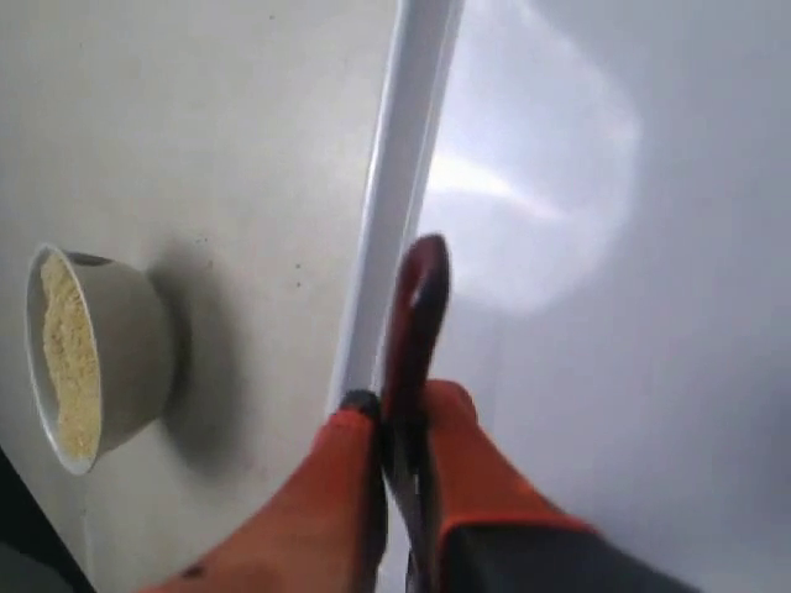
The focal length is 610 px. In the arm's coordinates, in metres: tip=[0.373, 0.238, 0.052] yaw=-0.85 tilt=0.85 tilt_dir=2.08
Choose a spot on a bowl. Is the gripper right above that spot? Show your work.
Bowl: pixel (130, 326)
Spot straight below the gripper: (584, 365)
Offset right in the image ≈ -0.229 m
Offset up in the image ≈ -0.035 m, after correcting for the viewing angle (in raw pixels, the point is above the landing spot)
Image right, in the arm's axes = (cos(yaw), sin(yaw)) = (cos(-0.85), sin(-0.85)) = (0.660, -0.751)
Image up, in the arm's axes = (-sin(yaw), cos(yaw)) = (0.751, 0.660)
Move = offset right · image right + offset up · image up = -0.229 · (0.660, -0.751) + (-0.035) · (0.751, 0.660) = (-0.177, 0.149) m
Goal = tip + move = (0.373, 0.238) + (-0.177, 0.149) = (0.196, 0.387) m
Length of the move = √((-0.177)² + 0.149²) = 0.231 m
Lined up (within 0.02 m)? 0.231 ≥ 0.02, so no
